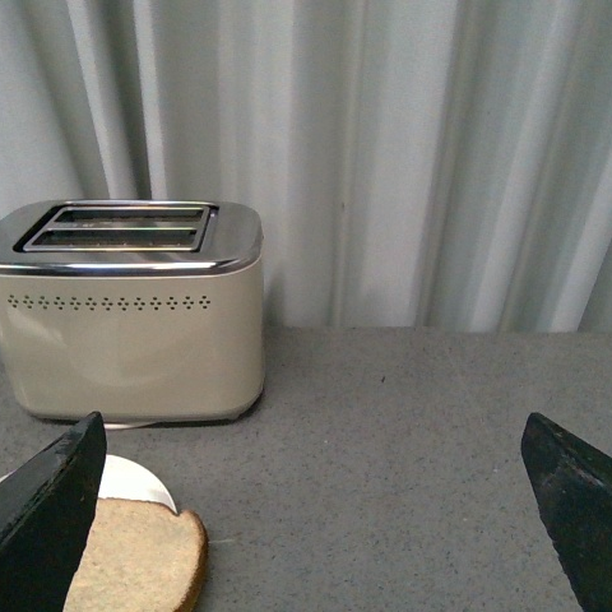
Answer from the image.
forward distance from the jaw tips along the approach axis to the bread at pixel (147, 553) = 0.14m
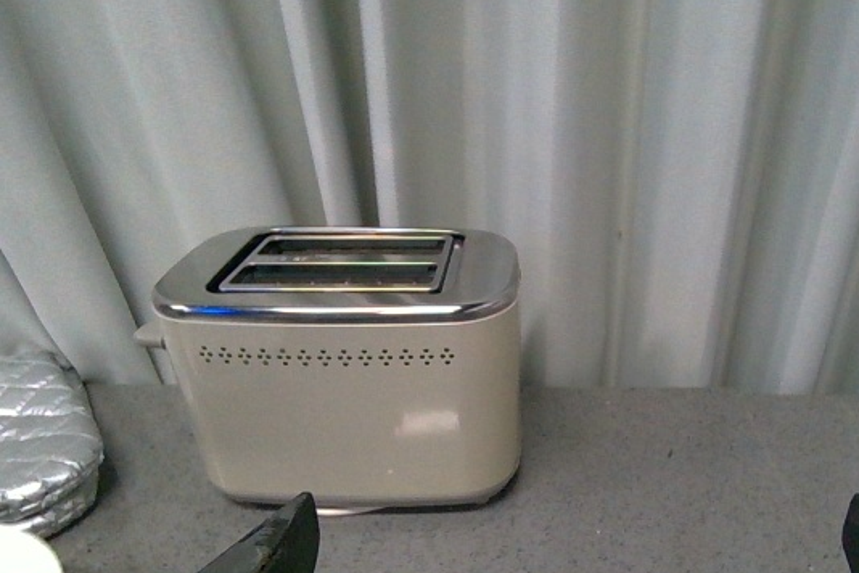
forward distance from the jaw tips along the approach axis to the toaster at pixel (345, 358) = 0.29m
